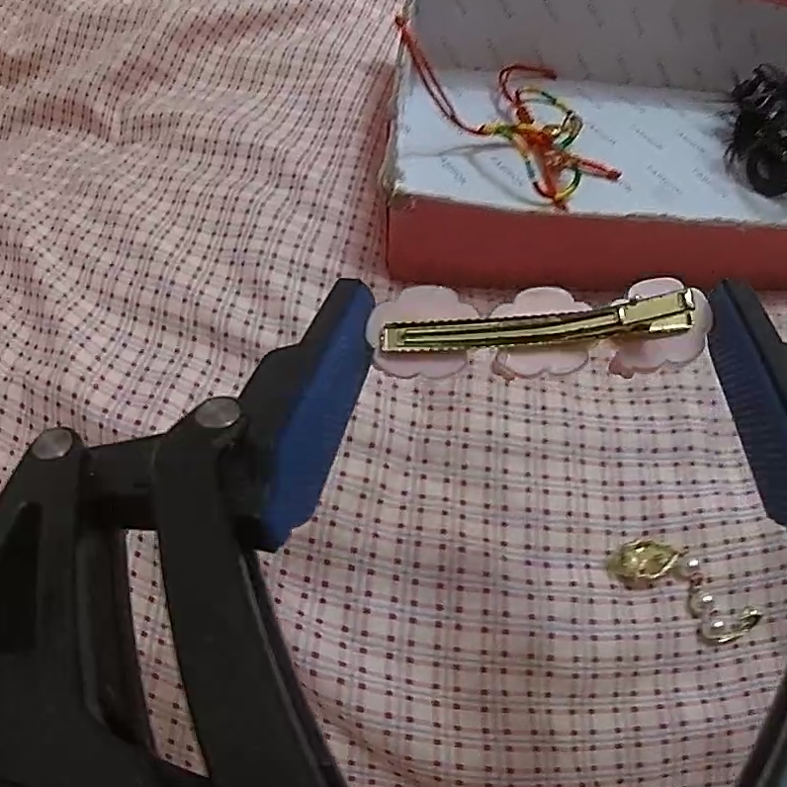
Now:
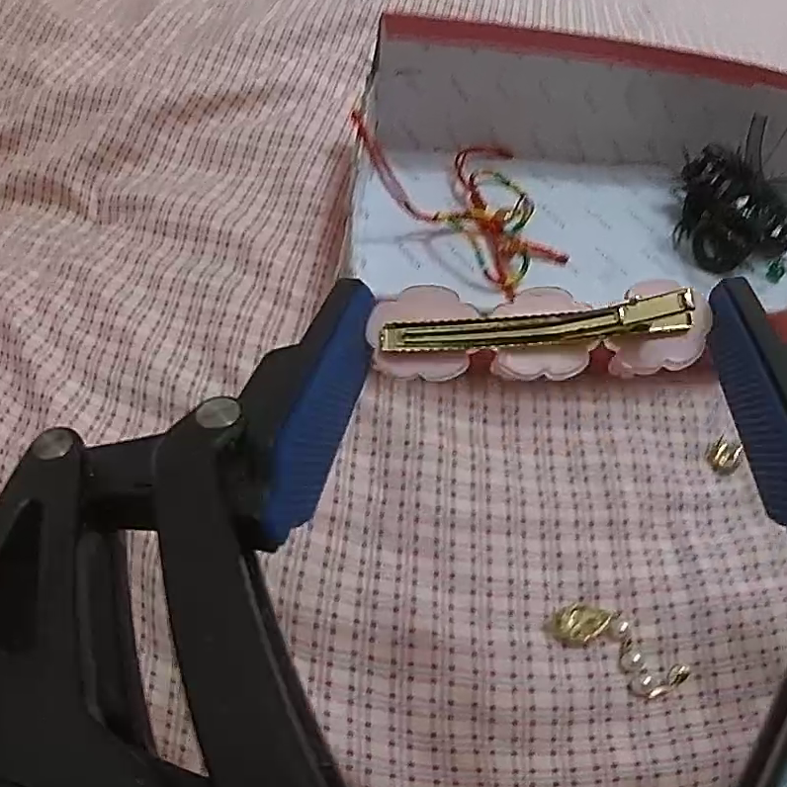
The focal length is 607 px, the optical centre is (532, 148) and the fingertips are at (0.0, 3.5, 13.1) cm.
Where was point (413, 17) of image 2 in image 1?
out of view
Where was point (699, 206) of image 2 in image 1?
[752, 125]
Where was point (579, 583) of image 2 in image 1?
[643, 516]
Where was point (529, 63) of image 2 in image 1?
out of view
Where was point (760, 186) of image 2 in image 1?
out of view
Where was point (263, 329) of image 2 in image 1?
[297, 240]
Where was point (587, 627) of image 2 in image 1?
[653, 565]
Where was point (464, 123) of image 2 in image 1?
[507, 41]
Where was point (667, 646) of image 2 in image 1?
[739, 585]
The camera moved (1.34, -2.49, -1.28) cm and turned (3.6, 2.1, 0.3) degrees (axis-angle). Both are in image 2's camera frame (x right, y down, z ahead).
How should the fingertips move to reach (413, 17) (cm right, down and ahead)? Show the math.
Match in image 1: out of view, so can't triangulate
Estimated depth ≈ 30.8 cm
Right of the camera ≈ -6.2 cm
Down from the camera ≈ -6.8 cm
From the fingertips = (right, down, depth) − fingertips = (-6.2, -6.8, 30.8) − (0.0, 3.5, 13.1) = (-6.2, -10.3, 17.7) cm
Between the fingers? no
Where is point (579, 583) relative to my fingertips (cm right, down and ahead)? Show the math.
Match in image 1: (643, 516)
Lens distortion: too large to triangulate
Estimated depth ≈ 16.9 cm
Right of the camera ≈ 1.6 cm
Down from the camera ≈ 15.0 cm
From the fingertips = (right, down, depth) − fingertips = (1.6, 15.0, 16.9) − (0.0, 3.5, 13.1) = (1.6, 11.5, 3.8) cm
Between the fingers? no
